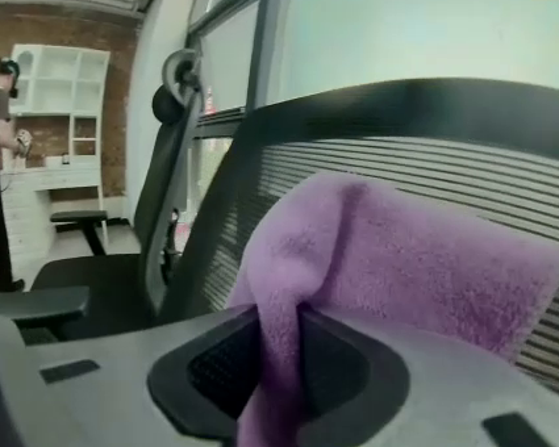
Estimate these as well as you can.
For the point at (x=222, y=176) versus the cloth near (x=412, y=258), closer to the camera is the cloth near (x=412, y=258).
The depth at the point at (x=315, y=128) is 15.2 centimetres.
Subtracting the depth of the point at (x=145, y=257) from that of the point at (x=194, y=42) gives 70.5 centimetres.
In camera coordinates, the point at (x=253, y=192) has a depth of 18.1 centimetres.
Relative to the camera, the point at (x=346, y=69) sits at a depth of 55.8 centimetres.
The depth at the point at (x=380, y=162) is 12.1 centimetres.
